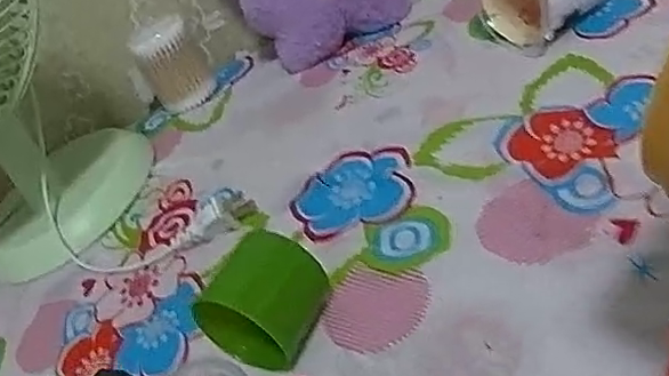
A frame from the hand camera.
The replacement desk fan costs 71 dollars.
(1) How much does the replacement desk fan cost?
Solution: The replacement desk fan costs 71 dollars.
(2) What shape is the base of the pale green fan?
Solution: The base of the fan is rounded, like a flat disc.
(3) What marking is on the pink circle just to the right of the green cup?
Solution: The pink circle is marked with thin stripes.
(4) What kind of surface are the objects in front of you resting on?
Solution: A printed cloth or cover
(5) Tell me which of the cotton-swab tub located at (175, 64) and the green cup located at (266, 298) is more distant from the lens.
Solution: the cotton-swab tub
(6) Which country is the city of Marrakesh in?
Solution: Marrakesh is in Morocco.
